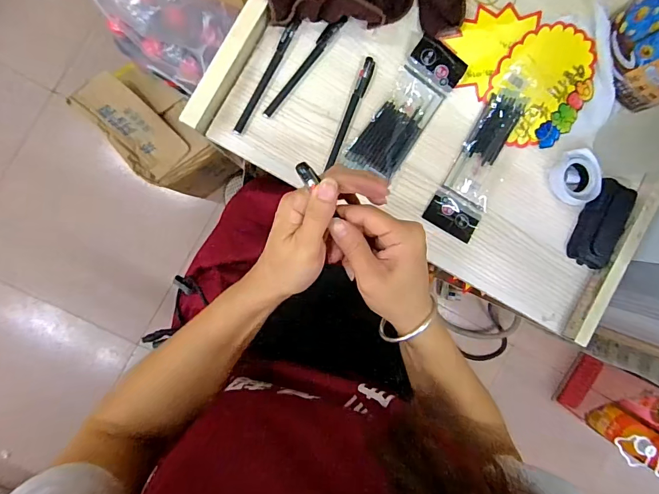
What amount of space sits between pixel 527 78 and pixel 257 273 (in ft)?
1.254

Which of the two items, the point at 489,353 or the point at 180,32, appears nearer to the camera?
the point at 180,32

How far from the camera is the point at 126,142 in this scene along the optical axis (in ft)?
2.531

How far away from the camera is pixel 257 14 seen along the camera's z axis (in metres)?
0.400

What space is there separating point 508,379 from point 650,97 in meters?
0.964

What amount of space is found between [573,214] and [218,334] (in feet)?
1.403

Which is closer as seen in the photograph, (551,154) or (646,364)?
(551,154)

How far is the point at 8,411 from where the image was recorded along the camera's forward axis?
116.6cm

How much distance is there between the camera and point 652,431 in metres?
0.931

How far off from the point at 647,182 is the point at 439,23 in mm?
318

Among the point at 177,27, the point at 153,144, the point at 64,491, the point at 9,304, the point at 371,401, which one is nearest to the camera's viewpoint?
the point at 64,491

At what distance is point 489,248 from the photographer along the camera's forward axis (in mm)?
463

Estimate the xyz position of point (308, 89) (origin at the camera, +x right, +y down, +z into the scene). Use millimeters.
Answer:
(-22, -176, 436)

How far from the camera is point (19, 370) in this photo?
1.162 m

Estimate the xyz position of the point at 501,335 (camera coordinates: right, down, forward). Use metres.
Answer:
(0.518, 0.264, 1.145)

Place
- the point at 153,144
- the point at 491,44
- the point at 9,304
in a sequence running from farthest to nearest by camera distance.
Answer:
the point at 9,304 > the point at 153,144 > the point at 491,44

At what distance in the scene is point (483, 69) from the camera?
0.441 m

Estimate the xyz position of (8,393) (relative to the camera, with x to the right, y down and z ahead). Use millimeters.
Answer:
(-858, 391, 1164)

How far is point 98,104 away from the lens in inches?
29.05

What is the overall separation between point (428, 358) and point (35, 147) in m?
1.167

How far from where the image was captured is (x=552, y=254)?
46.8cm

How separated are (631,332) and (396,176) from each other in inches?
23.12

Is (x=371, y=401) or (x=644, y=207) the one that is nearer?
(x=371, y=401)
